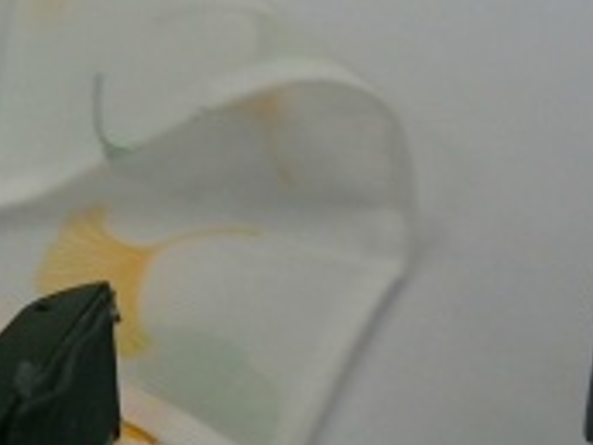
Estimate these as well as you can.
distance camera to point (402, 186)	211 millimetres.
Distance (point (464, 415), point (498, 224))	57 millimetres.
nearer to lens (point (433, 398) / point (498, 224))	Point (433, 398).
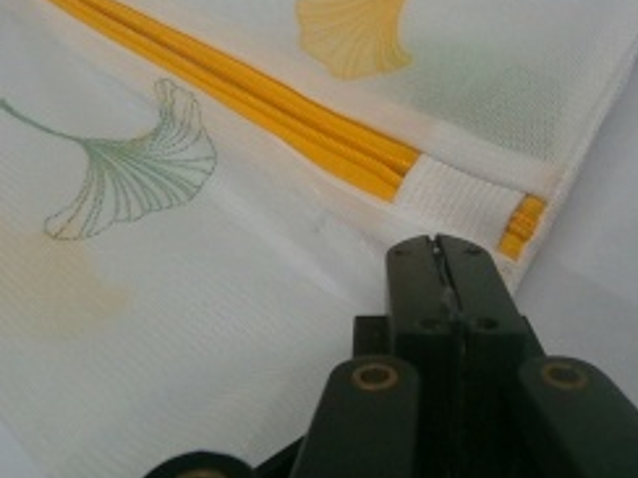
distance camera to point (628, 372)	92 millimetres.
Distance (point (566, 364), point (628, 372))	35 millimetres.
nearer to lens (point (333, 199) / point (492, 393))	Point (492, 393).
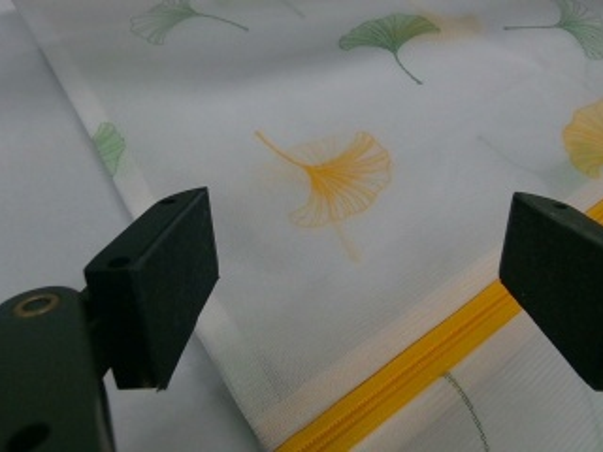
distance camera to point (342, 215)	158 millimetres.
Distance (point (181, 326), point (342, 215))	87 millimetres.
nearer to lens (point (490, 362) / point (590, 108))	Point (490, 362).
